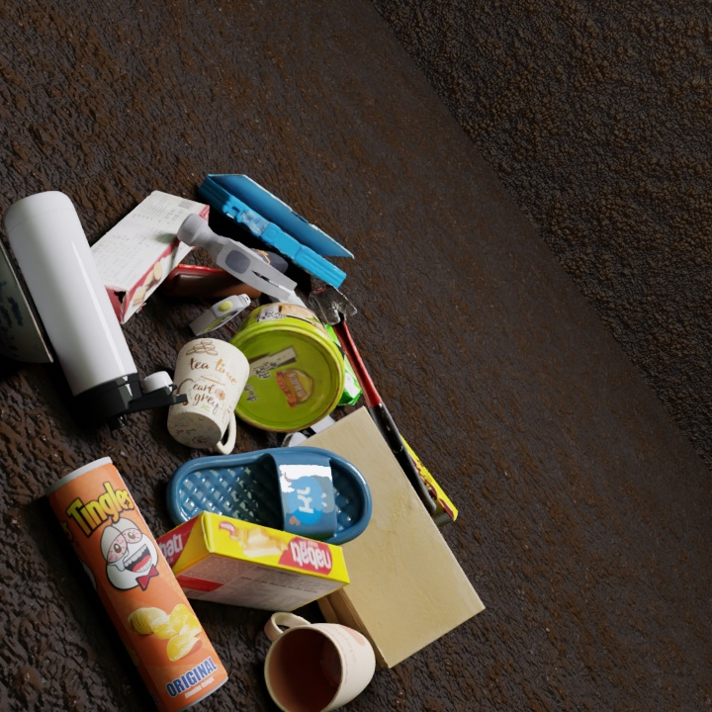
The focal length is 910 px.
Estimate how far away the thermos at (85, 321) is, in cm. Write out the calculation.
Edge pixels: (17, 201), (141, 411)
Physical span across the line of sight ~ 23.2 cm
Apparent span = sqrt((141 - 17)**2 + (411 - 201)**2) = 244 px
Distance = focal length * physical span / apparent span = 910 * 23.2 / 244 = 86.5 cm
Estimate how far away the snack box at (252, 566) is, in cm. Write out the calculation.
Edge pixels: (158, 546), (348, 576)
Physical span across the line of sight ~ 18.2 cm
Apparent span = sqrt((348 - 158)**2 + (576 - 546)**2) = 192 px
Distance = focal length * physical span / apparent span = 910 * 18.2 / 192 = 86.3 cm
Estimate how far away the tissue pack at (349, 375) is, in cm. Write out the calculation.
Edge pixels: (331, 325), (344, 406)
Physical span across the line of sight ~ 11.5 cm
Apparent span = sqrt((344 - 331)**2 + (406 - 325)**2) = 82 px
Distance = focal length * physical span / apparent span = 910 * 11.5 / 82 = 127.6 cm
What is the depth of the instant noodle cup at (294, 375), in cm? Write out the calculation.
Edge pixels: (285, 302), (285, 432)
Physical span across the line of sight ~ 15.4 cm
Apparent span = 432 - 302 = 130 px
Distance = focal length * physical span / apparent span = 910 * 15.4 / 130 = 107.8 cm
